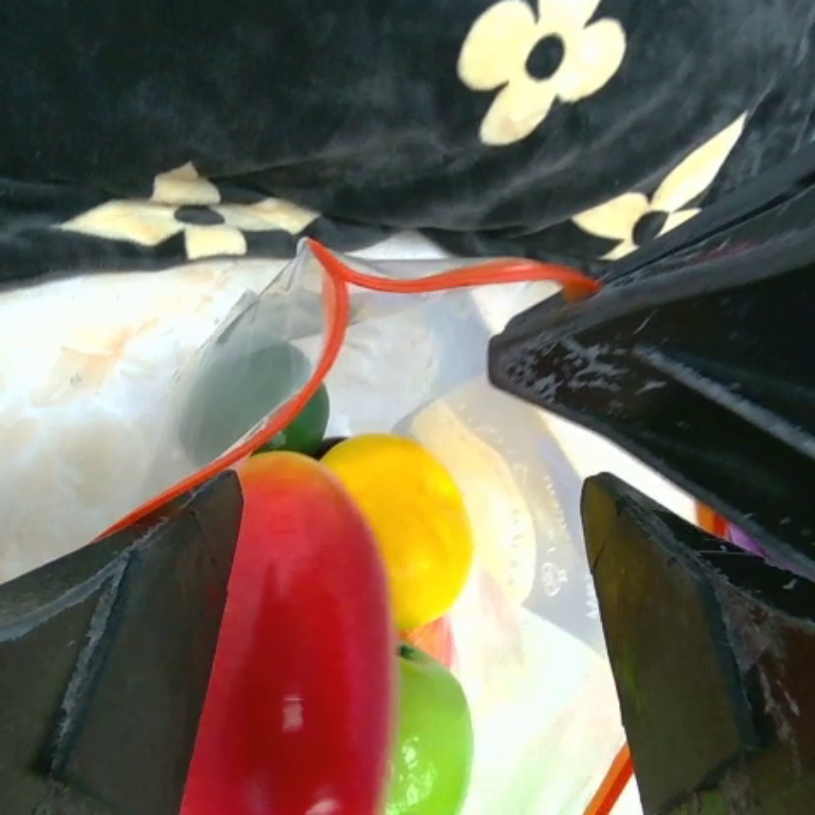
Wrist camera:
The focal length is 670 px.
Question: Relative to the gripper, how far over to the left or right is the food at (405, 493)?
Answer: Left by 0.3 centimetres

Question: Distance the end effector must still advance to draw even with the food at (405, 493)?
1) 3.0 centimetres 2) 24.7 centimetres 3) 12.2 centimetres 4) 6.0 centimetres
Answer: 4

